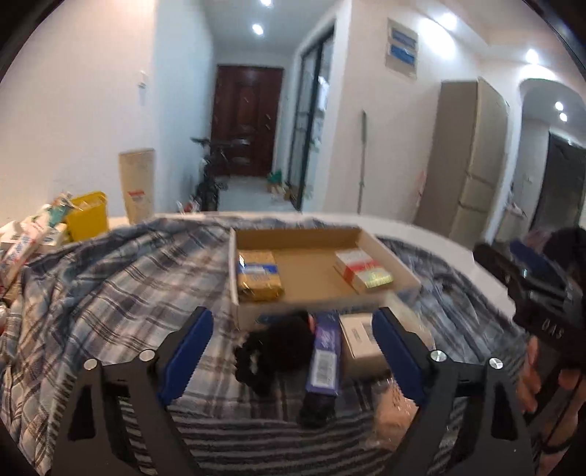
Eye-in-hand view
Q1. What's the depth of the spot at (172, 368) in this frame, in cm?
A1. Estimated at 6.0 cm.

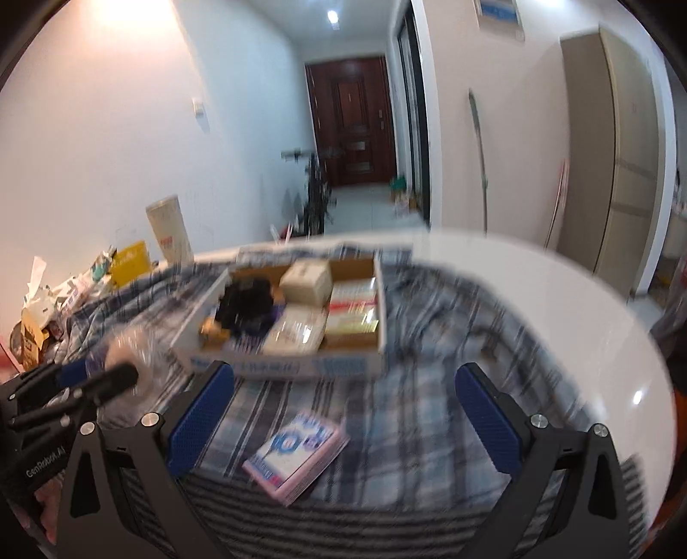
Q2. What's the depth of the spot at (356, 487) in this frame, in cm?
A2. Estimated at 15.3 cm.

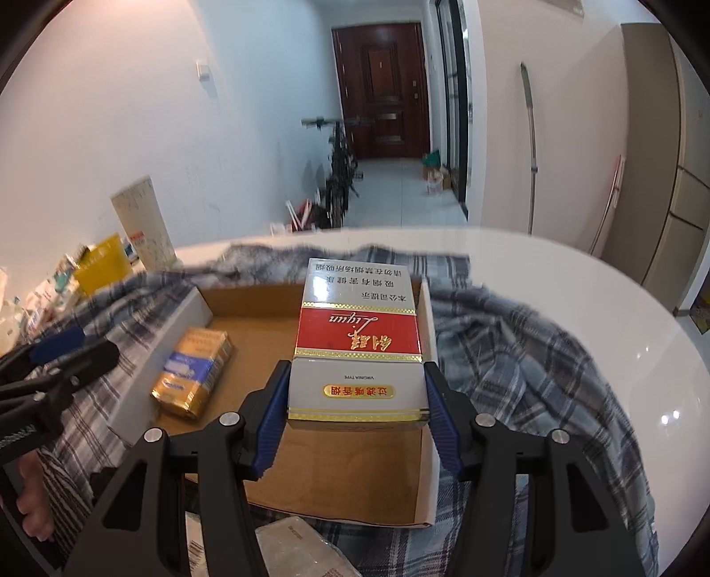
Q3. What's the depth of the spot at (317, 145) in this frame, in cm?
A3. Estimated at 239.4 cm.

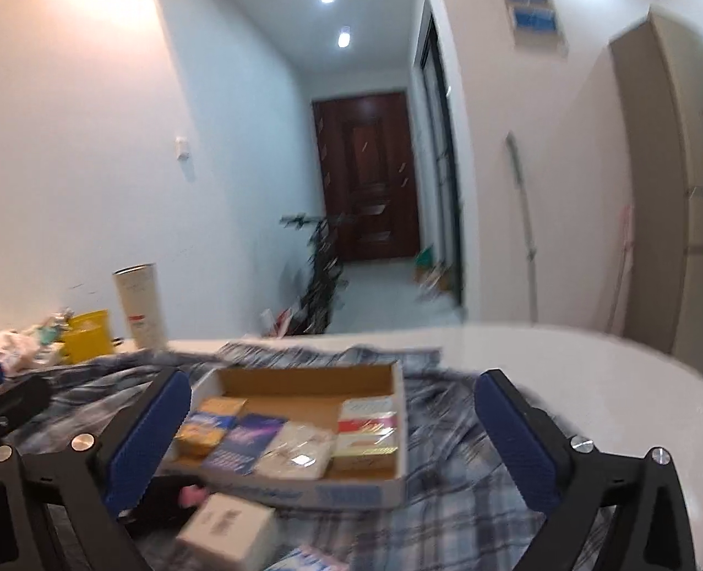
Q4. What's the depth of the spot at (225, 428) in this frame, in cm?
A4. Estimated at 31.5 cm.

